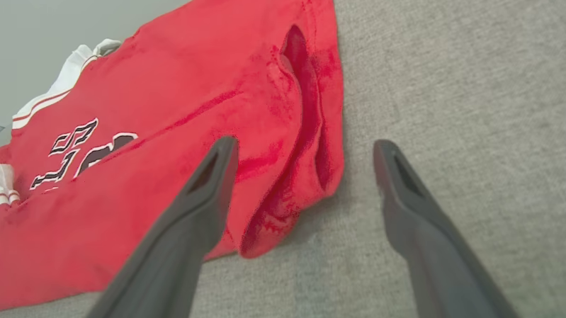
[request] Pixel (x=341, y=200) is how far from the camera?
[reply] Around 135 mm
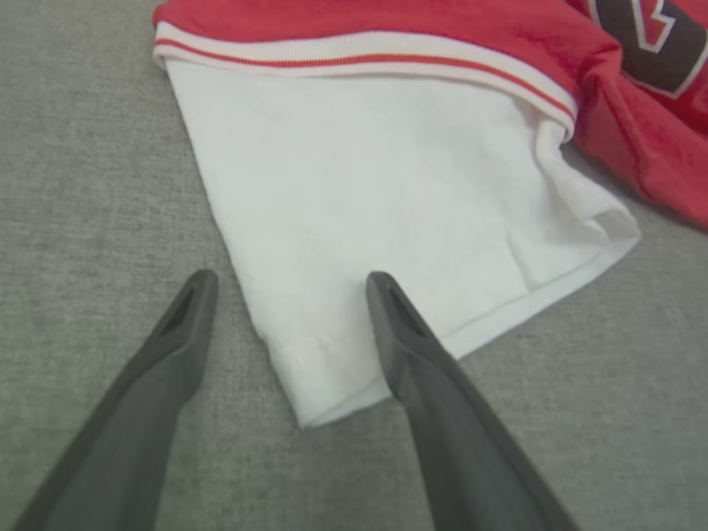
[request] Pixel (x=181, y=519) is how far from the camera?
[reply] Around 77 mm
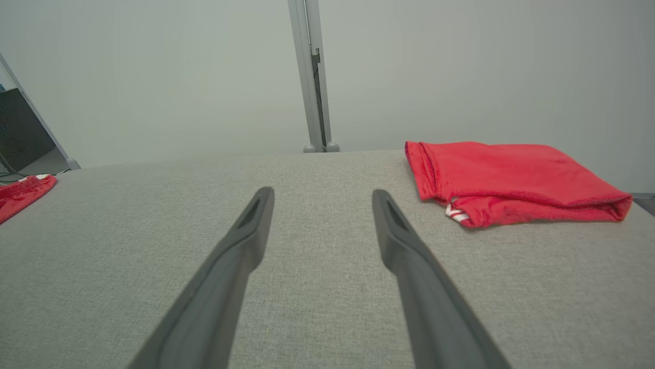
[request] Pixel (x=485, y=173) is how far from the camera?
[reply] Around 298 mm
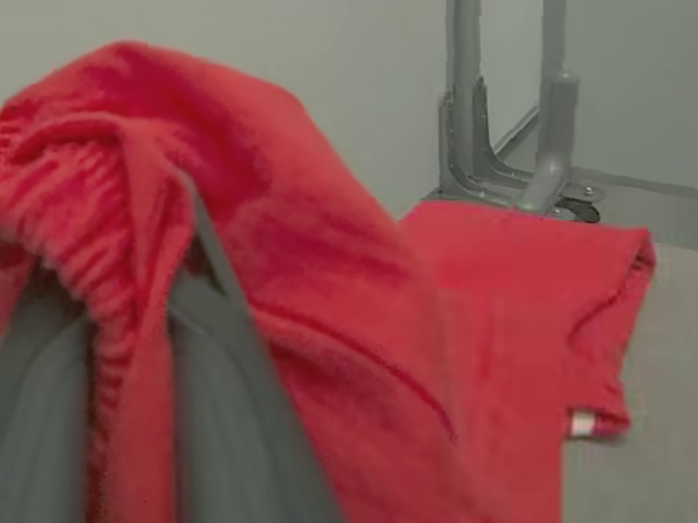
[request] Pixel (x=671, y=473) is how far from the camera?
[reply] Around 388 mm
